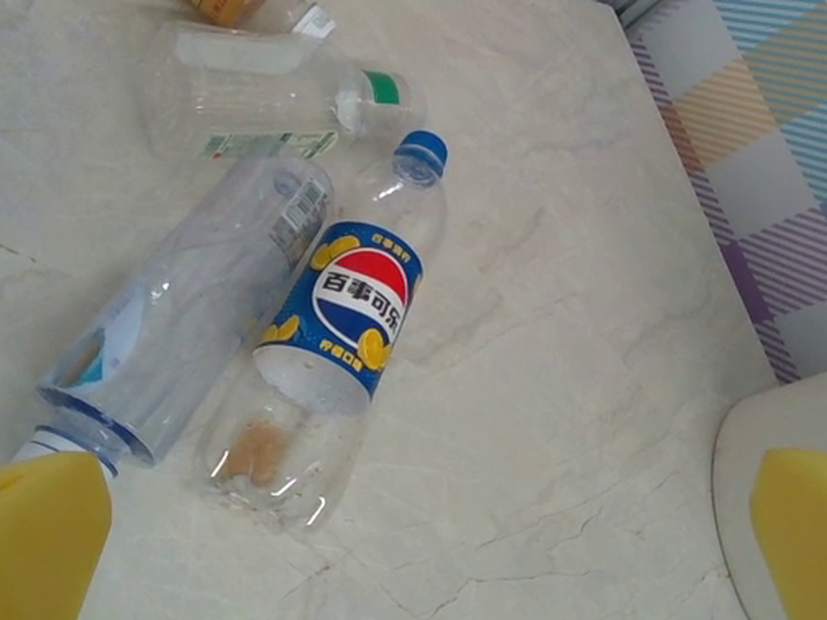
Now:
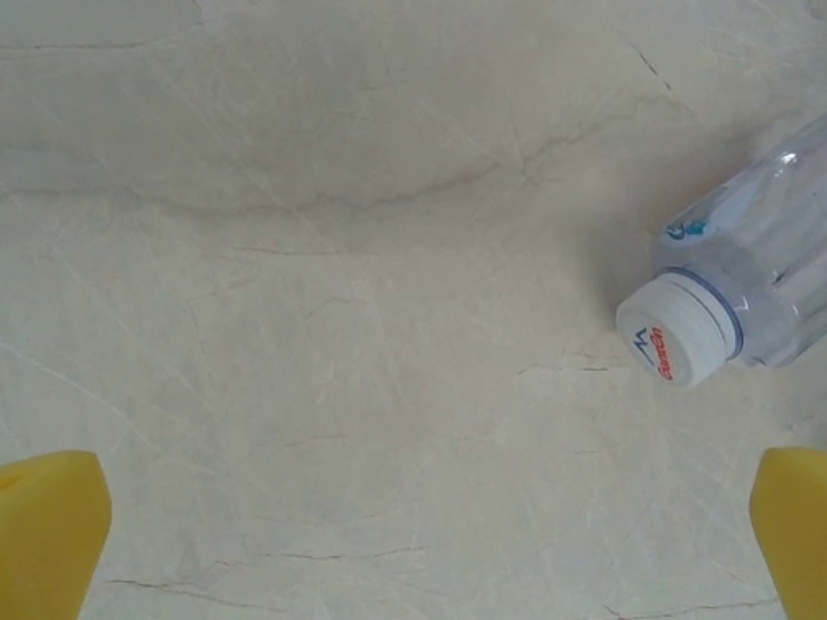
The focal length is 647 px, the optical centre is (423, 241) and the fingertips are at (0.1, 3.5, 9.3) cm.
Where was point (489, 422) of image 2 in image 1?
out of view
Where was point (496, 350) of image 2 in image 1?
out of view
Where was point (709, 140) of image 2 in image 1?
[90, 289]
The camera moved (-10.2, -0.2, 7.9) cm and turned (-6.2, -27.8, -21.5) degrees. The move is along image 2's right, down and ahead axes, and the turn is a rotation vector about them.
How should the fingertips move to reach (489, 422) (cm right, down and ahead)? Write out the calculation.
In image 1: out of view, so can't triangulate
Estimated depth: about 20.6 cm
Right of the camera = (x - centre x) * depth / focal length = (489 - 423) * 20.6 / 647 = 2.1 cm
Down from the camera = (y - centre y) * depth / focal length = (422 - 241) * 20.6 / 647 = 5.8 cm
From the fingertips = (right, down, depth) - fingertips = (2.1, 5.8, 20.6) - (0.1, 3.5, 9.3) = (2.0, 2.3, 11.3) cm
Between the fingers? no
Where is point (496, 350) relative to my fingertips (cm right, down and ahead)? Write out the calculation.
In image 1: out of view, so can't triangulate
Estimated depth: about 21.0 cm
Right of the camera = (x - centre x) * depth / focal length = (496 - 423) * 21.0 / 647 = 2.4 cm
Down from the camera = (y - centre y) * depth / focal length = (350 - 241) * 21.0 / 647 = 3.5 cm
From the fingertips = (right, down, depth) - fingertips = (2.4, 3.5, 21.0) - (0.1, 3.5, 9.3) = (2.3, 0.0, 11.7) cm
Between the fingers? no
